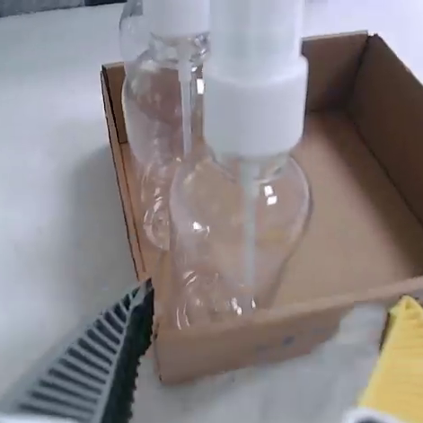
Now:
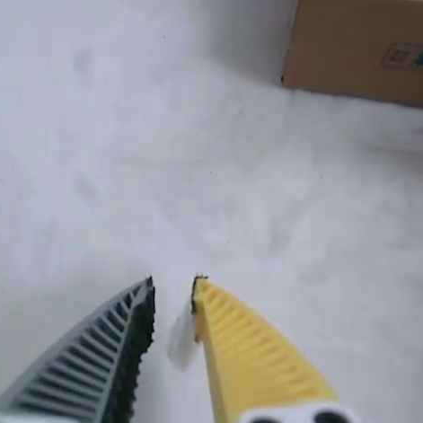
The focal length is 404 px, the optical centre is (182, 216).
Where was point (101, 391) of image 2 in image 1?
on the gripper
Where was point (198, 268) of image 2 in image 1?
out of view
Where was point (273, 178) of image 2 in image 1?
out of view
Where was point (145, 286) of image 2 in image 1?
on the gripper
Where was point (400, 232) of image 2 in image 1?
out of view
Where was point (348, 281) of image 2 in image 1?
out of view
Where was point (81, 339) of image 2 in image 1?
on the gripper
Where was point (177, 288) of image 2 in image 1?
out of view
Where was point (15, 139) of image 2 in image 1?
out of view
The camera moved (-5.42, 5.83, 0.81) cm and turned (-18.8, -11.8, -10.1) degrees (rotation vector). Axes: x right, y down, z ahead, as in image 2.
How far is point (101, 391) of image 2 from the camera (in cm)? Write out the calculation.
Match in image 1: it moves with the camera, so can't triangulate
Estimated depth ≈ 8.7 cm
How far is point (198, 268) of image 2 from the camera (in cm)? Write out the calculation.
Match in image 1: out of view, so can't triangulate
Estimated depth ≈ 16.2 cm
